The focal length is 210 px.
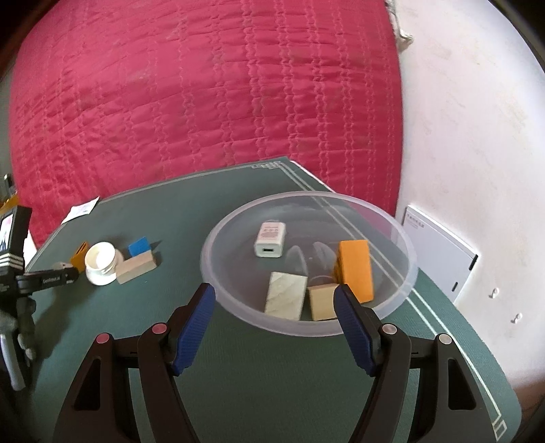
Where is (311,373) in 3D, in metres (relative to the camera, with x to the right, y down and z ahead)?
(0.029, 0.107, 0.129)

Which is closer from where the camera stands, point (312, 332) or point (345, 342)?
point (312, 332)

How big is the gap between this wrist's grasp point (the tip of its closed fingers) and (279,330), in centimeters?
3.0

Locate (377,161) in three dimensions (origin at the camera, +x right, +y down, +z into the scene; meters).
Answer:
(0.393, -0.260, 0.694)

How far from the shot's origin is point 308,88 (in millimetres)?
531

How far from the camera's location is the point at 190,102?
0.485m

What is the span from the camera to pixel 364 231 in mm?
268

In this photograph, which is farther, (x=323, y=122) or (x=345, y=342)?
(x=323, y=122)

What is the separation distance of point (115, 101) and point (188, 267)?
599 millimetres

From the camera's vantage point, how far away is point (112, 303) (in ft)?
0.612

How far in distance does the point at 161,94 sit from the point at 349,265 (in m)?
0.634

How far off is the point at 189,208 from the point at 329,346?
33.9 cm

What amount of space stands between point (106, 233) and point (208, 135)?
391mm

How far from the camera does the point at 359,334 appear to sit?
73 mm

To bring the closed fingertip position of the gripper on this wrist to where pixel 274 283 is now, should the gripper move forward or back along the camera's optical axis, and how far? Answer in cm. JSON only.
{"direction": "forward", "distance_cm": 4.5}

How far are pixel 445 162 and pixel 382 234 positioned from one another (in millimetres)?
597

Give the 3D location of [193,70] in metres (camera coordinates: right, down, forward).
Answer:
(-0.227, -0.456, 0.436)

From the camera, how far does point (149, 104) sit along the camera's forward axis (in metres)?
0.453

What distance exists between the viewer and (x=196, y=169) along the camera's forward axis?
1.926 ft

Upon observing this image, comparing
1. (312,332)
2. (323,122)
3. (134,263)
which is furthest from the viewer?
(323,122)

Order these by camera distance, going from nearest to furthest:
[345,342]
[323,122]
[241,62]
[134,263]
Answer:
1. [345,342]
2. [134,263]
3. [241,62]
4. [323,122]

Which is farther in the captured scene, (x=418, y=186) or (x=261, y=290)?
(x=418, y=186)

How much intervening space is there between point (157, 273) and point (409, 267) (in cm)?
28.1

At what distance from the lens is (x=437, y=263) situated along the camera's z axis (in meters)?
0.631

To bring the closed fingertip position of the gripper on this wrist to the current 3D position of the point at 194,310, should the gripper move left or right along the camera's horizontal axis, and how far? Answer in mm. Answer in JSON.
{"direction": "left", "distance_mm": 36}

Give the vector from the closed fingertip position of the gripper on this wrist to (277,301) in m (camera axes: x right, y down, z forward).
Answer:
(0.002, 0.023, 0.041)

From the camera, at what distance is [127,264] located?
0.225m
